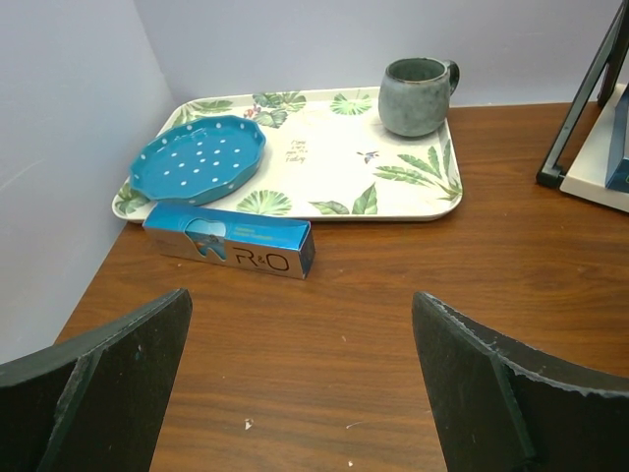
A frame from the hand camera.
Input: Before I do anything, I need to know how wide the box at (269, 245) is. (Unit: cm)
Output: 5.9 cm
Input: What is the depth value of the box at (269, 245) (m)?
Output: 0.380 m
